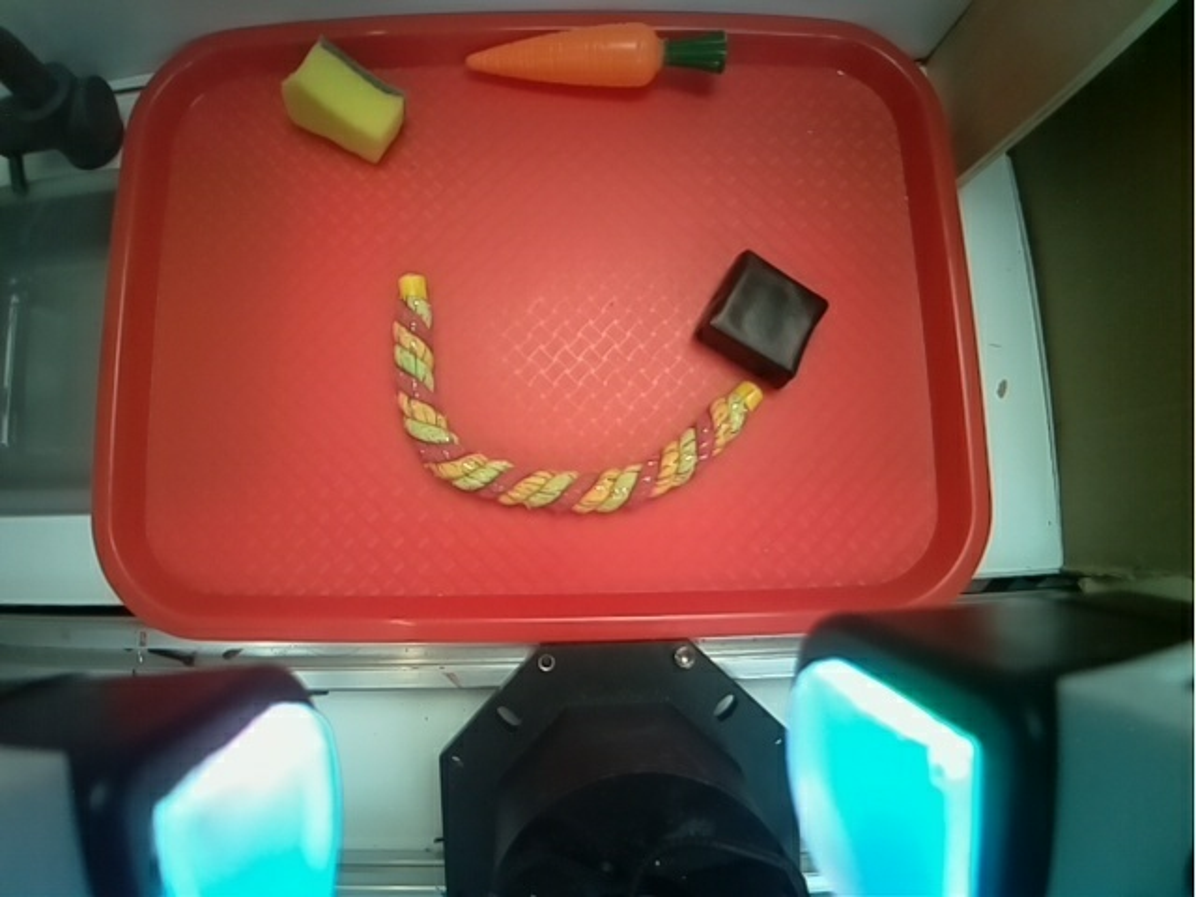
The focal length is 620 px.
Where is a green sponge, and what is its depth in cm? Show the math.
Pixel: (344, 99)
Opposite edges: (295, 71), (393, 140)
Size in pixels = √((393 − 295)² + (140 − 71)²) = 120 px
Physical size ≈ 5.2 cm
Distance = focal length × physical size / size in pixels = 620 × 5.2 / 120 = 26.9 cm
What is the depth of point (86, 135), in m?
0.278
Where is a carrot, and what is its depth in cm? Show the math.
Pixel: (591, 56)
Opposite edges: (468, 56), (726, 56)
Size in pixels = 726 − 468 = 258 px
Physical size ≈ 12.4 cm
Distance = focal length × physical size / size in pixels = 620 × 12.4 / 258 = 29.8 cm
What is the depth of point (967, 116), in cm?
28.2
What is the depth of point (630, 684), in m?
0.252
